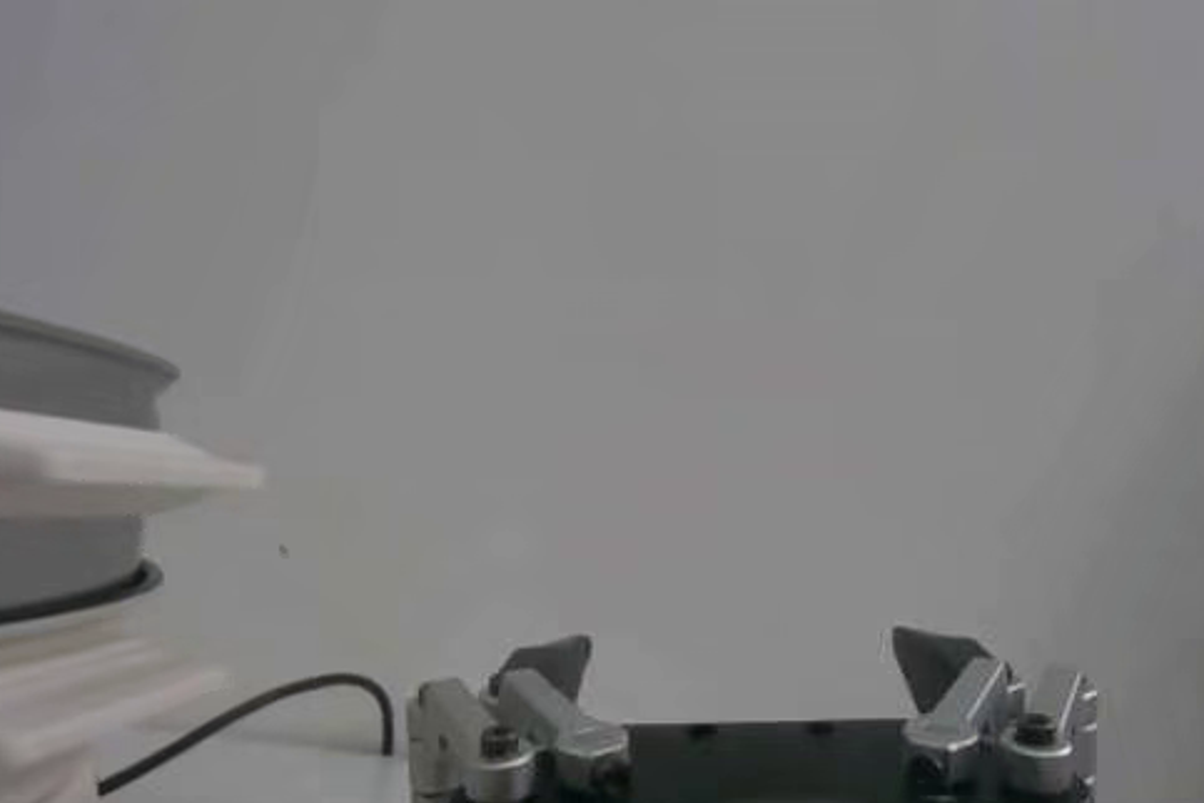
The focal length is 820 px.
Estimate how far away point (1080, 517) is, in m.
0.58
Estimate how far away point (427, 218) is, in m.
0.57
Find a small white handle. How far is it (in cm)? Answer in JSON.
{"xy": [11, 462], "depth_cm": 16.7}
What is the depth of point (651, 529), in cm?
56.2
